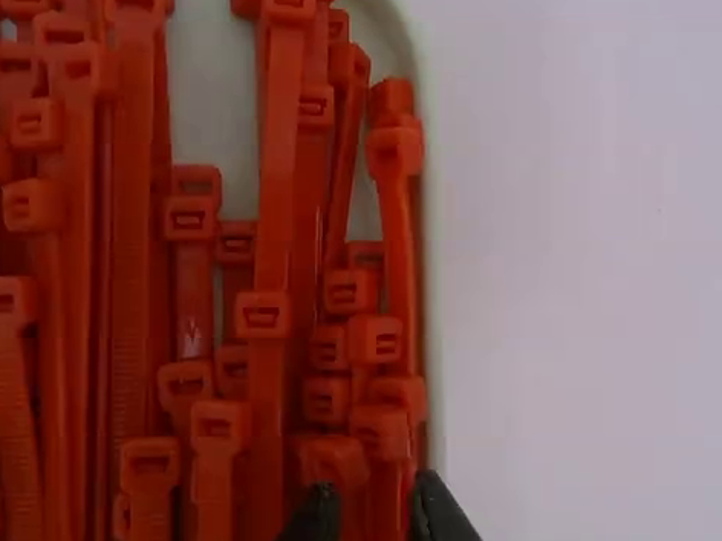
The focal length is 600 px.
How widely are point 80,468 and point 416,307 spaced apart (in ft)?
0.208

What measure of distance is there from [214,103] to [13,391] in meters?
0.063

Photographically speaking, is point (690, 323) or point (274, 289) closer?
point (274, 289)

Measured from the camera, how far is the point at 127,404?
9.9 cm

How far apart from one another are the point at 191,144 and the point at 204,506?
67 mm

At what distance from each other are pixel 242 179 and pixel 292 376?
4.0cm

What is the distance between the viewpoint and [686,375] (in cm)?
13.3

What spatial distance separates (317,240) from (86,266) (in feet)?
0.130

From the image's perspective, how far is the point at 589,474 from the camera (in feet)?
0.419

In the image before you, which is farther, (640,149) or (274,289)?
(640,149)

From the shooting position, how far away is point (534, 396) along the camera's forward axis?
0.418 ft

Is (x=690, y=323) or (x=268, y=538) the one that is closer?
(x=268, y=538)

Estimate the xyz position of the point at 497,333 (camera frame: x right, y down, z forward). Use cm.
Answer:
(2.9, 1.4, 12.7)

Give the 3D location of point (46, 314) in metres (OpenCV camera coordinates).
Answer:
(-0.051, 0.007, 0.097)

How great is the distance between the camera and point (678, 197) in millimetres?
137

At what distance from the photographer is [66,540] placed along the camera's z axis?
0.095m

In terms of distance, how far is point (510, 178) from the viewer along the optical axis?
131 mm

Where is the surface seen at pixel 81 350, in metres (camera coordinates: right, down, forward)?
(-0.045, 0.013, 0.096)

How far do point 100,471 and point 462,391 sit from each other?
2.77 inches

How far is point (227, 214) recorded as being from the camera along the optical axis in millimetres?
116

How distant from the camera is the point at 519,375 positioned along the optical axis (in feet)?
0.417
